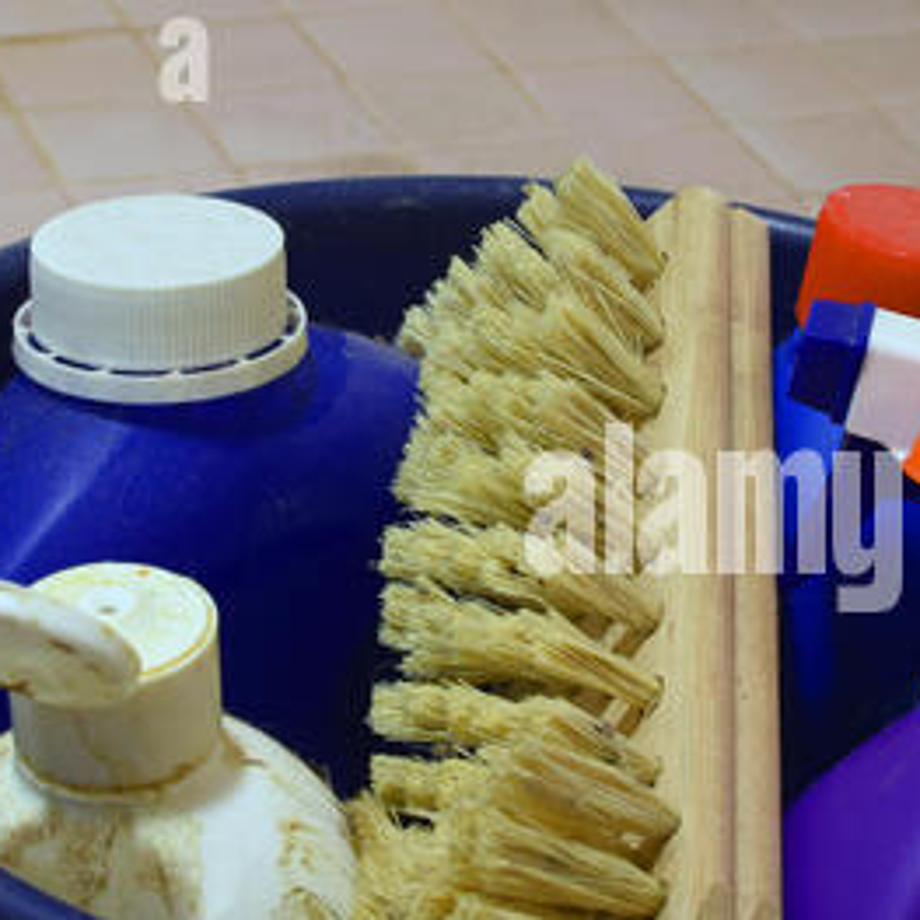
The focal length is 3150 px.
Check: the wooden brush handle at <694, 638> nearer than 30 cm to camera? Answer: No
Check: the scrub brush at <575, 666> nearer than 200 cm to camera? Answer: Yes
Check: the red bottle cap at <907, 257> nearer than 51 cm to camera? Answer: No
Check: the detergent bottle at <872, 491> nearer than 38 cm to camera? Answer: No
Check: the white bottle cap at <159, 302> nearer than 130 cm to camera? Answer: Yes
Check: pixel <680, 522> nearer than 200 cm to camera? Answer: Yes
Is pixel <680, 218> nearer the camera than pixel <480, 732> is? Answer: No
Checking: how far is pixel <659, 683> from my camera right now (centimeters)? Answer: 71.0
